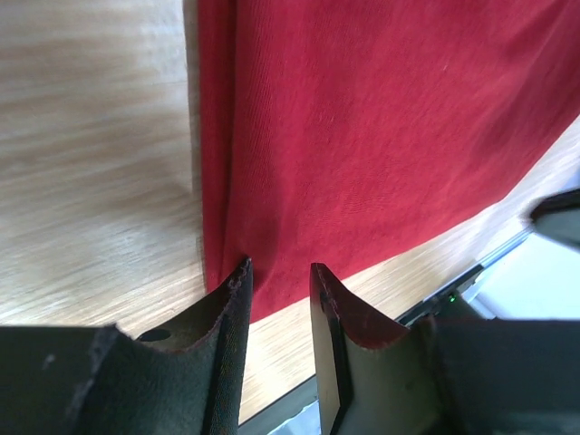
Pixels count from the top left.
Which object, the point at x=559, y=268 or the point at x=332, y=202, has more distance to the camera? the point at x=559, y=268
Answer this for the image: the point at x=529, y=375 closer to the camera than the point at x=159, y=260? yes
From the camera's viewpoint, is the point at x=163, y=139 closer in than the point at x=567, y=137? yes
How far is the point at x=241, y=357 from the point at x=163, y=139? 66mm
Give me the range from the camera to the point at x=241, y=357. 102mm
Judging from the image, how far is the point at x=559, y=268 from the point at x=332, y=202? 754mm
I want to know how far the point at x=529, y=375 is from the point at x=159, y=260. 122mm
